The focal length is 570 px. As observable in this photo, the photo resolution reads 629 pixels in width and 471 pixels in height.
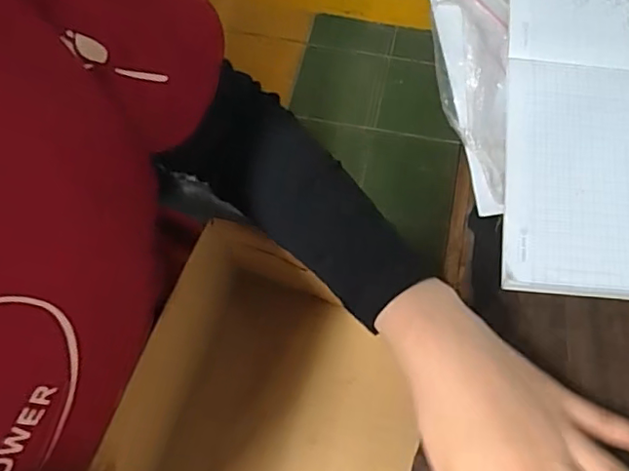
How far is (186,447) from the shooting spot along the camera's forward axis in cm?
50.4

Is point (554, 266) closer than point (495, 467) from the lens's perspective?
No

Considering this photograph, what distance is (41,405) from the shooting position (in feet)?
0.958

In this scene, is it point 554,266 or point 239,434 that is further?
point 239,434

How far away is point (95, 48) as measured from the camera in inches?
11.27

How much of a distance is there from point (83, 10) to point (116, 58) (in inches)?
1.22

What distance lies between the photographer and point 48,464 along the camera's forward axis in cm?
30.4

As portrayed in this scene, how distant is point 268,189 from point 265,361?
0.650 ft

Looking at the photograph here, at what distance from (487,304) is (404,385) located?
154mm

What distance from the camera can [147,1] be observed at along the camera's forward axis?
1.016ft

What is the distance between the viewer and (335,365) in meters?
0.501

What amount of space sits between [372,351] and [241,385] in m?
0.112

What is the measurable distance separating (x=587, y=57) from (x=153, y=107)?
0.294 meters

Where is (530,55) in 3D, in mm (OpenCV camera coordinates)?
(160, -134, 388)

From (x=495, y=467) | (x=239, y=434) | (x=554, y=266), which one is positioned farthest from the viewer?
(x=239, y=434)

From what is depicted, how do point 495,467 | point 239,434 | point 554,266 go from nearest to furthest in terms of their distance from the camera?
point 495,467
point 554,266
point 239,434

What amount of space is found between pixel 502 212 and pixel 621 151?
9.3cm

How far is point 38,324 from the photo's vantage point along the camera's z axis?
0.911 feet

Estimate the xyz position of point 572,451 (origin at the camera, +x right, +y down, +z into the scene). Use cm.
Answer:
(13.7, 11.4, 28.6)

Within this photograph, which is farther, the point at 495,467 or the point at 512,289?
the point at 512,289

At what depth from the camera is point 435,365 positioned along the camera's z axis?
305 mm

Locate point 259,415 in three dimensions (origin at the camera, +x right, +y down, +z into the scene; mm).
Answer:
(-39, 148, 505)

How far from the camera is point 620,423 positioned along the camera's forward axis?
29.8 cm
